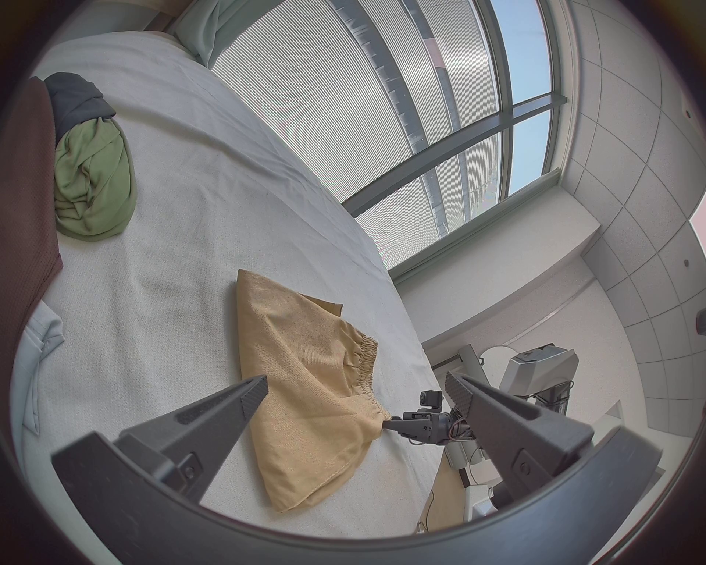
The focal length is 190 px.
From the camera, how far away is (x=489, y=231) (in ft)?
6.104

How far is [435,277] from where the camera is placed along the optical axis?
2047 mm

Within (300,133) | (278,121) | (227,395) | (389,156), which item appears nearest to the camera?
(227,395)

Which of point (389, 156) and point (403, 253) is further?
point (403, 253)

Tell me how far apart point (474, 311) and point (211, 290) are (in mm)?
2151

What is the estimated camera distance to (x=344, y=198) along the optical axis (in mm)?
1414

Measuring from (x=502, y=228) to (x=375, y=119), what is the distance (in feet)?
5.991

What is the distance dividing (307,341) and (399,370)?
407mm

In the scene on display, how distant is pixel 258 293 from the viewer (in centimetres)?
20.0

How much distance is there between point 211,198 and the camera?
229 mm

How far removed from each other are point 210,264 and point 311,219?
41.9 centimetres

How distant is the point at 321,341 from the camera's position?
0.255 metres

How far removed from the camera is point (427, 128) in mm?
1080

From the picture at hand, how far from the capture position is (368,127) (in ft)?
3.270

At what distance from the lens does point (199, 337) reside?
0.145 m

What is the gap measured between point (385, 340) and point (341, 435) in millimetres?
409

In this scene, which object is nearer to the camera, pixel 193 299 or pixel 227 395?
pixel 227 395

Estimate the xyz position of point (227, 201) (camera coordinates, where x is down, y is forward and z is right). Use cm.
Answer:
(-13.4, 26.2, -20.4)

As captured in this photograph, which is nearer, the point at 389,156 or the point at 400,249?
the point at 389,156

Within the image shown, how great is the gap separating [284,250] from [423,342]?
6.490 ft

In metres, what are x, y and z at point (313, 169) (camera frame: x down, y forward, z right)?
(-0.756, 1.136, -0.261)

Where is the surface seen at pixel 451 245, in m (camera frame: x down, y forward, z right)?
(-0.414, 1.940, 1.087)

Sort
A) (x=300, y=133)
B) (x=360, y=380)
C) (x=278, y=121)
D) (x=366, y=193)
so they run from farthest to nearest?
(x=366, y=193) > (x=300, y=133) > (x=278, y=121) > (x=360, y=380)
